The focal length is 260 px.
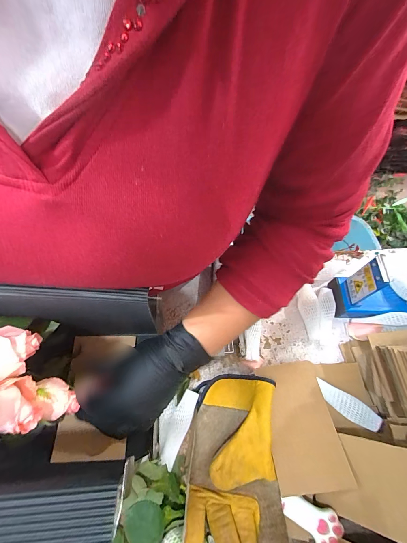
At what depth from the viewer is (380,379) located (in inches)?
13.14

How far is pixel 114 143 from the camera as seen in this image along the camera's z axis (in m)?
0.130

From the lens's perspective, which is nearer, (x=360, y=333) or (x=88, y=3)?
(x=88, y=3)

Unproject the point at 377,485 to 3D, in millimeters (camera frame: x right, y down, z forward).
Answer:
(179, 221, 269)

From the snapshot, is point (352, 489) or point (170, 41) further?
point (352, 489)

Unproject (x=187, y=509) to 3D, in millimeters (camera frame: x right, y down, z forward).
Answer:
(-18, 257, 282)

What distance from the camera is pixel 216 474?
286 mm

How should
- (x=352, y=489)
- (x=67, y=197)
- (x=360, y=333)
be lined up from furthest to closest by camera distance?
(x=360, y=333), (x=352, y=489), (x=67, y=197)

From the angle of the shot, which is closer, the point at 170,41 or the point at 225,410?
the point at 170,41

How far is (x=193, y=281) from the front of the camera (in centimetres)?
44.4

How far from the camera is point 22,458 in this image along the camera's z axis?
0.295m

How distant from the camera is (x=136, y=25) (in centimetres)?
10.3

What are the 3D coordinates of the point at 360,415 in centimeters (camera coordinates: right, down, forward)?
(19.8, 18.1, 33.0)

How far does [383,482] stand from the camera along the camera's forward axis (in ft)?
0.877

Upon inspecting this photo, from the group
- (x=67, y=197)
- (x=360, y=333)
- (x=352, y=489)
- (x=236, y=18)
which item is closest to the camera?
(x=236, y=18)

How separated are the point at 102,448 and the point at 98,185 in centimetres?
30.4

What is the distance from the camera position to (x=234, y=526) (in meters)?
0.276

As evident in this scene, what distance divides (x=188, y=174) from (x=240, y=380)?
0.301m

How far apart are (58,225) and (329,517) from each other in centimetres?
39.0

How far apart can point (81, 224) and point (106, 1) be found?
9.5 cm

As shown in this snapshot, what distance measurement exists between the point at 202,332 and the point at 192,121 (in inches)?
7.70

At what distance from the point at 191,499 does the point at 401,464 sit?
0.729ft

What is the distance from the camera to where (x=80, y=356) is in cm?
32.7
